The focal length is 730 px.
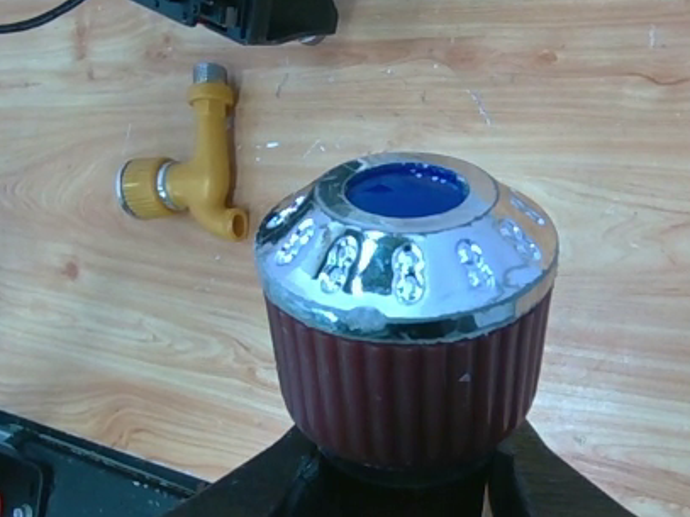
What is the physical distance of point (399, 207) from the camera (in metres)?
0.094

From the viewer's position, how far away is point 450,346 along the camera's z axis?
3.35 inches

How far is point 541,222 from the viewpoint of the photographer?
9.6 cm

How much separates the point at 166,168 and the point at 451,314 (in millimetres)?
409

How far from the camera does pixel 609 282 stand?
0.329 m

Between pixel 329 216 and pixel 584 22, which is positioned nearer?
pixel 329 216

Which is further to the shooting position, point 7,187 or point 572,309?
point 7,187

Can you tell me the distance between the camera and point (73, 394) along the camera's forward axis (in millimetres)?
547

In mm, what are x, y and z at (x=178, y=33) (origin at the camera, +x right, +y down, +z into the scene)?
(-107, -149, 516)

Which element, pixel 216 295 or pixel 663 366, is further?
pixel 216 295

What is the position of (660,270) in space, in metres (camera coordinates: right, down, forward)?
(0.144, 0.005, 0.316)

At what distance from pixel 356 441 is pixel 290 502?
1.3 centimetres

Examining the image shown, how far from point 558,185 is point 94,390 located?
0.358 meters

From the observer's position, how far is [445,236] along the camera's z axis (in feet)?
0.286

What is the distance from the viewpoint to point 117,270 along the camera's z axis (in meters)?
0.531

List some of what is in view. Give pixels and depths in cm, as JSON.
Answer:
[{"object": "dark red-brown faucet", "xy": [406, 305], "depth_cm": 8.3}]

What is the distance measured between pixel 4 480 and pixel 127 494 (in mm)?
121

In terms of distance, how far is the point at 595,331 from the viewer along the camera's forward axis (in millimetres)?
330
